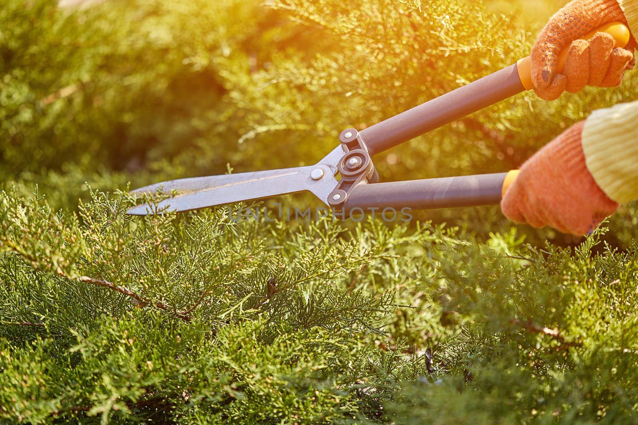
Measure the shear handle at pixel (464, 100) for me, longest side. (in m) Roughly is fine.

0.32 meters

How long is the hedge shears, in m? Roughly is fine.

0.58 meters

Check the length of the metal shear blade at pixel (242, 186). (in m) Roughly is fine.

0.24 meters

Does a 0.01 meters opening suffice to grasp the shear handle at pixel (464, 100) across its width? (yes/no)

no

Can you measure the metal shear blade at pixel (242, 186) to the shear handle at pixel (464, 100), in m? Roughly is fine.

0.27 meters

